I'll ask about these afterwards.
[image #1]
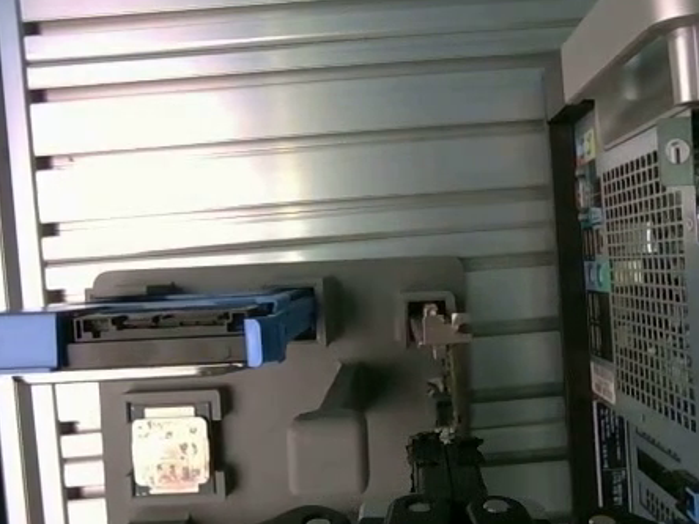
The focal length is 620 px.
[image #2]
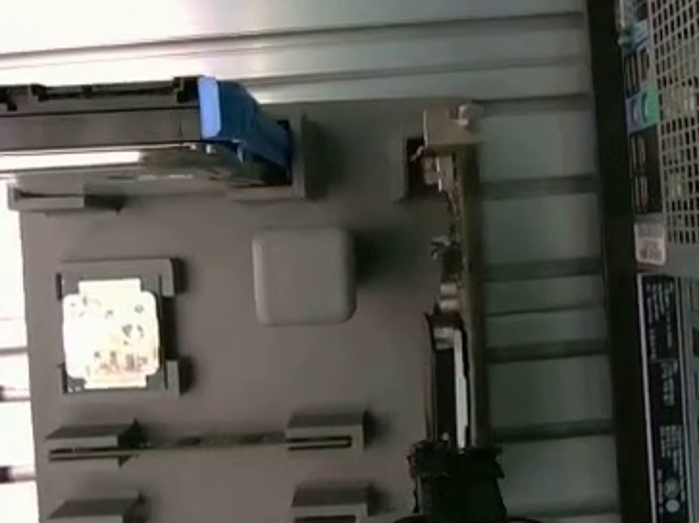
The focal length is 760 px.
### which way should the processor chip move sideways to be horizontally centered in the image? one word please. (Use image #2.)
right

